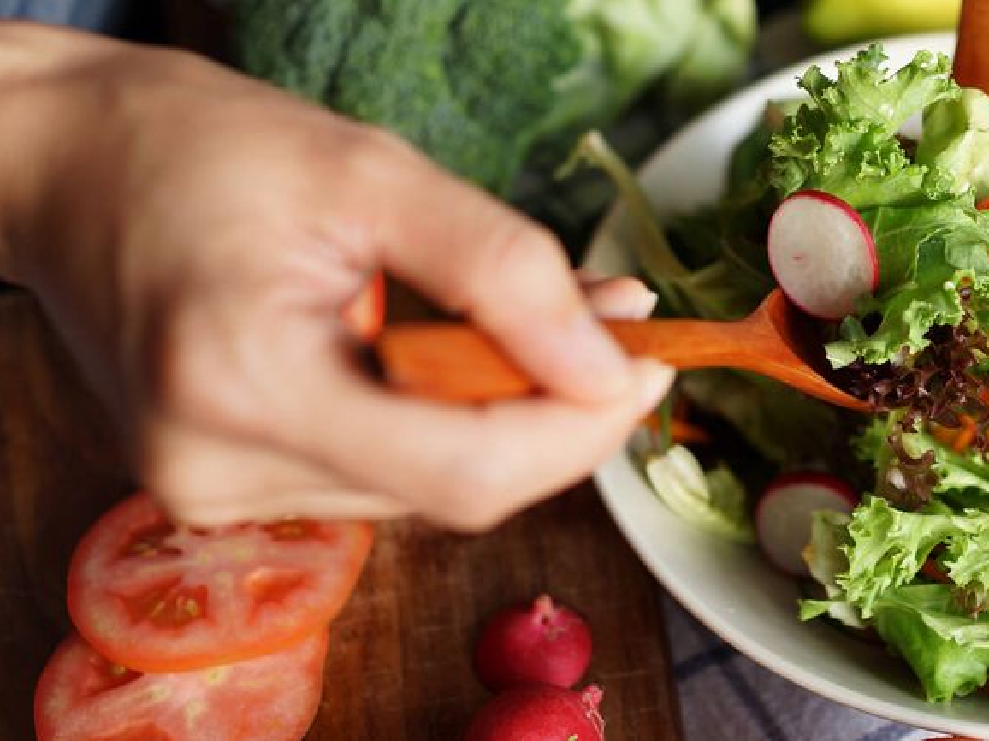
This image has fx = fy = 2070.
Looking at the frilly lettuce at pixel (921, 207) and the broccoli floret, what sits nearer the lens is the frilly lettuce.
